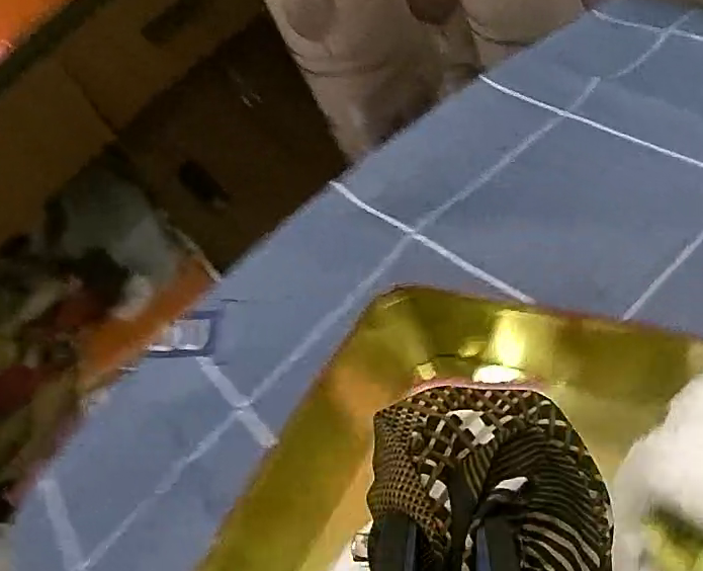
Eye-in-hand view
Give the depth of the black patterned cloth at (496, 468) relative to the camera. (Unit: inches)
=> 4.9 inches from the camera.
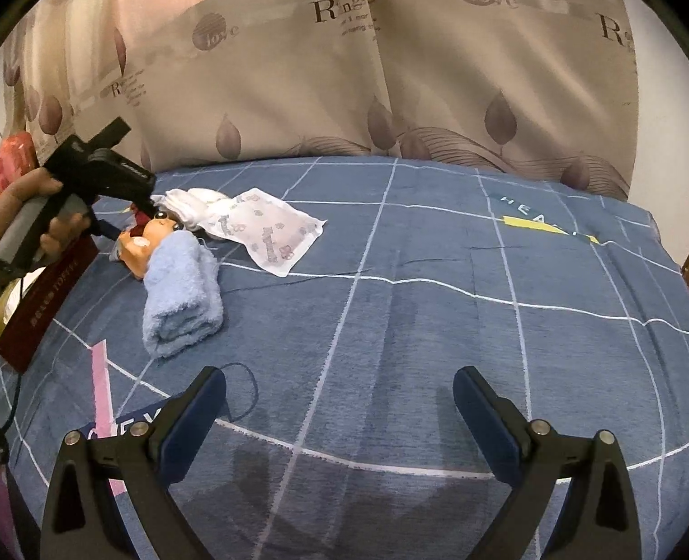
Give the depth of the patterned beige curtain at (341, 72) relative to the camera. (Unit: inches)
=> 12.8 inches from the camera.
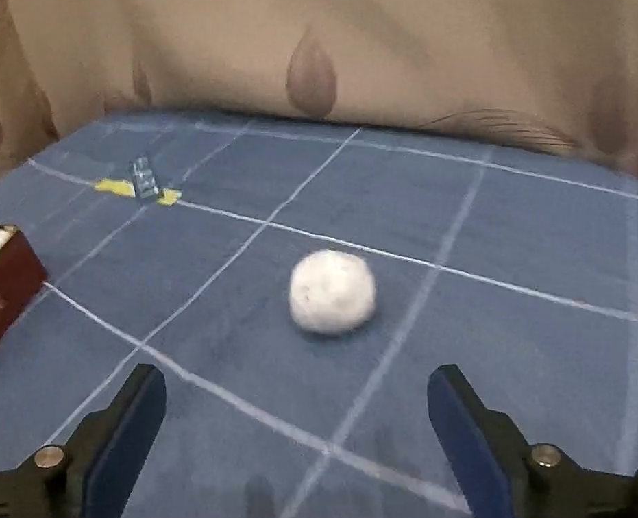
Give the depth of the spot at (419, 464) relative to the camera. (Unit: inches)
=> 6.2 inches from the camera.
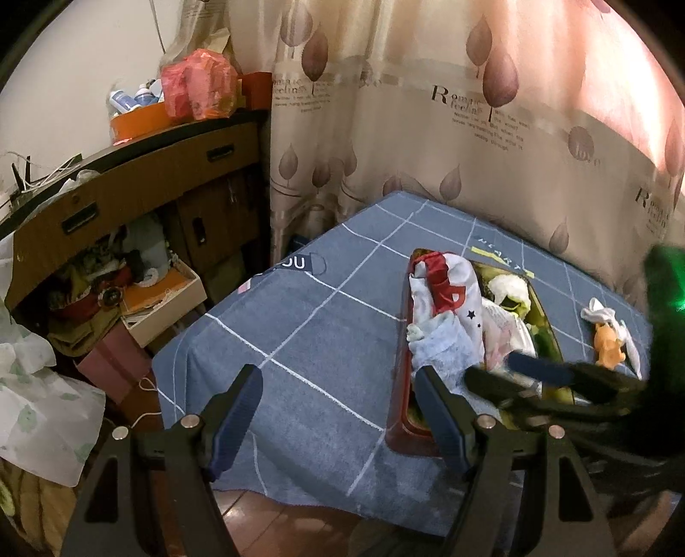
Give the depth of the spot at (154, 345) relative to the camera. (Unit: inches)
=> 27.3 inches from the camera.
